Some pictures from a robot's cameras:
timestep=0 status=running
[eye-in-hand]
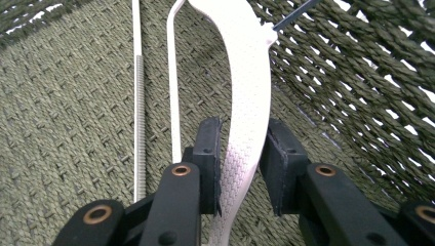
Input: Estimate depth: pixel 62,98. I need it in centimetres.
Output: 19.8 cm
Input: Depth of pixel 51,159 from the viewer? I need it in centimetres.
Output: 17.8 cm
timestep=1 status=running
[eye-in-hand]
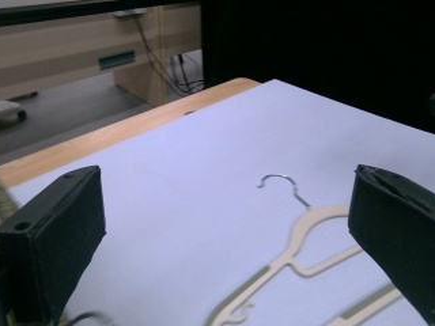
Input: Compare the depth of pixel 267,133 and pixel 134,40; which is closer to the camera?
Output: Pixel 267,133
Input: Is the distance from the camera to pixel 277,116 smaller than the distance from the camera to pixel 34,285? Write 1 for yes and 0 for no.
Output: 0
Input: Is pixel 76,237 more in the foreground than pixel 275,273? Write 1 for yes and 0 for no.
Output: 1
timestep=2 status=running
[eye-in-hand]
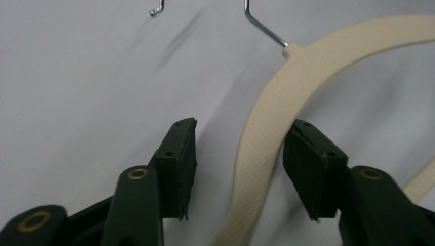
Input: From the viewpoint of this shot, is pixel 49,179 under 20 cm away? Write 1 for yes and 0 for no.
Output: 1
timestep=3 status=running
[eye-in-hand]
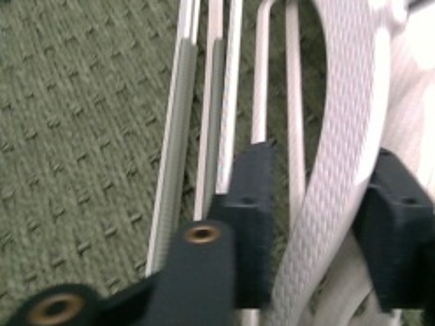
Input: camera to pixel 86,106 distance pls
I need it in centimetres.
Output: 22.2 cm
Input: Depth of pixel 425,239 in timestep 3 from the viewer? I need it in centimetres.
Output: 7.0 cm
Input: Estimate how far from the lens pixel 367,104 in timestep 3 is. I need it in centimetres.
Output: 8.0 cm
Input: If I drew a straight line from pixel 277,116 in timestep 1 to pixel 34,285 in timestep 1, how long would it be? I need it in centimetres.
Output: 55.9 cm
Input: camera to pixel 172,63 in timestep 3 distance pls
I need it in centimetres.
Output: 22.5 cm
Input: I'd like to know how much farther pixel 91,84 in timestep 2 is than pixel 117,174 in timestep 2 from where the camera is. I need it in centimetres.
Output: 2.1 cm
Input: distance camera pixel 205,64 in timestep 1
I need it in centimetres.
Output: 158.9 cm
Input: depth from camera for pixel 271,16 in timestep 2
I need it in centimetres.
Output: 15.1 cm
